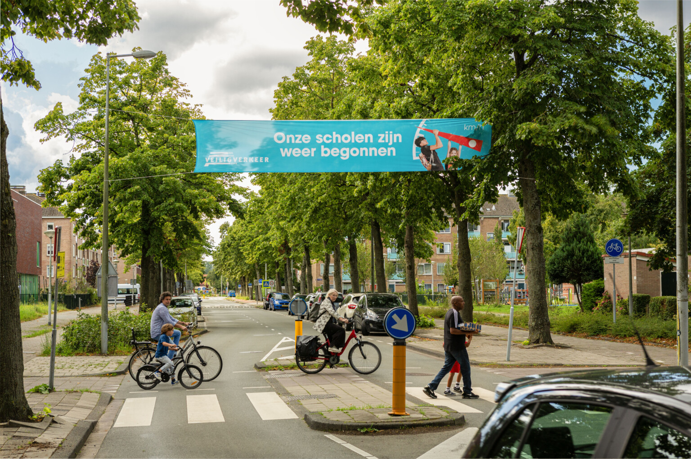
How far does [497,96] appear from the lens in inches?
689

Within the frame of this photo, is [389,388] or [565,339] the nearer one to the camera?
[389,388]

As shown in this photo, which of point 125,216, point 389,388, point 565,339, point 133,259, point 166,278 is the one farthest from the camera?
point 166,278

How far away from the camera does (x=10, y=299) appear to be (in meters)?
7.70

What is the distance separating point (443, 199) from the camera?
2398cm

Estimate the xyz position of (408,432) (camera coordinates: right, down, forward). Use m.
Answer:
(0.79, 2.53, 7.63)

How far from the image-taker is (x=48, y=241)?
65062 mm

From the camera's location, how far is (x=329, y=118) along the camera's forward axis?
30906 millimetres

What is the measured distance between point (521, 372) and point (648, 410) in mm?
12043

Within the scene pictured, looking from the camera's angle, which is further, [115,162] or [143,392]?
[115,162]

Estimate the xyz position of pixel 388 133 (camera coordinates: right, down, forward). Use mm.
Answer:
(1236, -2749, 17578)

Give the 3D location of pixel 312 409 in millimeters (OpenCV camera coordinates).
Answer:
(-473, 2612, 8859)

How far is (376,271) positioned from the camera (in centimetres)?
3130

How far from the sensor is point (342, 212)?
33.1 metres

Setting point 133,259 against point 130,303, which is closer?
point 133,259

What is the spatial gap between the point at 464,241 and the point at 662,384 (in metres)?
21.3

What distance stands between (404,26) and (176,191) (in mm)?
13165

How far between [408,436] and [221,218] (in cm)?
2335

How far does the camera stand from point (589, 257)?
112 ft

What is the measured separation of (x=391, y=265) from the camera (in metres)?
74.6

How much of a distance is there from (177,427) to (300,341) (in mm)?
4940

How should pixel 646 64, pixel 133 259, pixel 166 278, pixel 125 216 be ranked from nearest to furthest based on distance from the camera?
1. pixel 646 64
2. pixel 125 216
3. pixel 133 259
4. pixel 166 278

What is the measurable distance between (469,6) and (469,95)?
3.33 m
